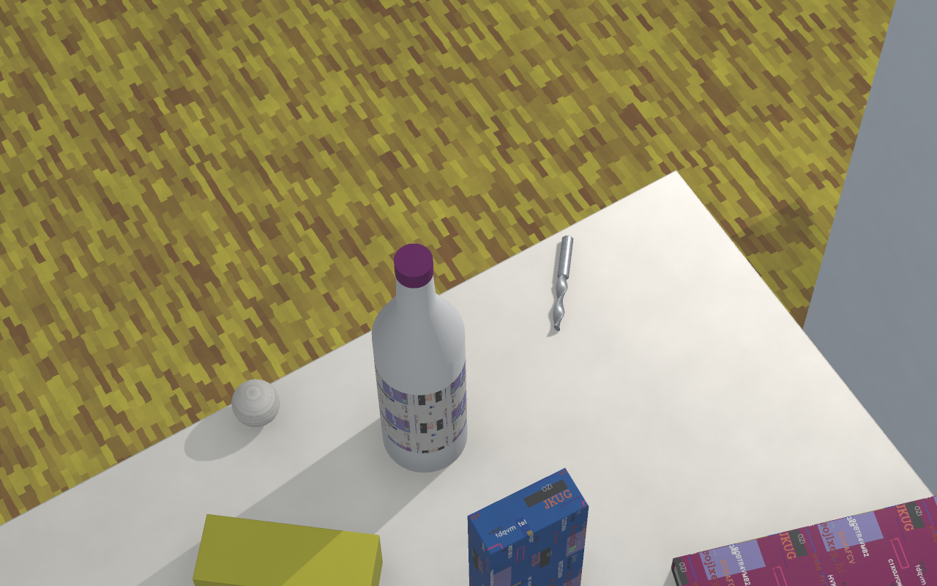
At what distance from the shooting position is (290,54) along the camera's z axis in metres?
2.917

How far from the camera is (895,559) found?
5.452 ft

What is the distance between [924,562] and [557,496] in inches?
13.87

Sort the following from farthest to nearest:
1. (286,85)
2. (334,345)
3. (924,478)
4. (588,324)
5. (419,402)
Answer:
1. (286,85)
2. (334,345)
3. (924,478)
4. (588,324)
5. (419,402)

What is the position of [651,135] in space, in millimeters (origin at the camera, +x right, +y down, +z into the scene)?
(265, -228, 2837)

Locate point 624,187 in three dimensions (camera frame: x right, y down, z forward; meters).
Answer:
(0.222, -0.151, 2.793)

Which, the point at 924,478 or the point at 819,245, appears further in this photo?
the point at 819,245

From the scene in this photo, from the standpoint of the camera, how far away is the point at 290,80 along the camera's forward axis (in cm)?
289.3

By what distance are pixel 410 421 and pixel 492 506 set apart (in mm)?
154

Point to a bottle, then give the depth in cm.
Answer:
[420, 368], 156.8 cm

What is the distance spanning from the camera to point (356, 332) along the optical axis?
267.8cm

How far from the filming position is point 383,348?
5.156 feet

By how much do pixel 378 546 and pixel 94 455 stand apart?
1.034 meters

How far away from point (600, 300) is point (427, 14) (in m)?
1.226

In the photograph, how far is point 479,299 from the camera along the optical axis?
1.820 metres

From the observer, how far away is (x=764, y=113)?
9.365ft

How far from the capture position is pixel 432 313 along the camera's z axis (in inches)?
60.70

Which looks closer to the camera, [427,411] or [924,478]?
[427,411]
